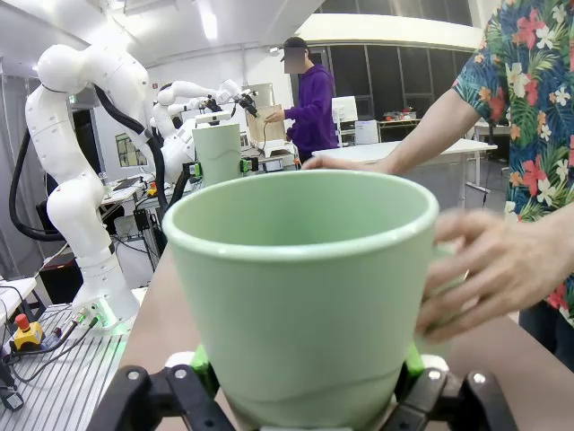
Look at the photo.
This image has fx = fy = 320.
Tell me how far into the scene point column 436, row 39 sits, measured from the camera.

556.9 centimeters

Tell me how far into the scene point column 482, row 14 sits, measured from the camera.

477.0 centimeters

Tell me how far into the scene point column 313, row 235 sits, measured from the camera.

13.0 centimeters

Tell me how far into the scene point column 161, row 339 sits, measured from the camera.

49.1 centimeters

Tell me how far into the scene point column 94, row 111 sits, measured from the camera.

555.9 centimeters

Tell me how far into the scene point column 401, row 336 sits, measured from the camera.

8.5 centimeters

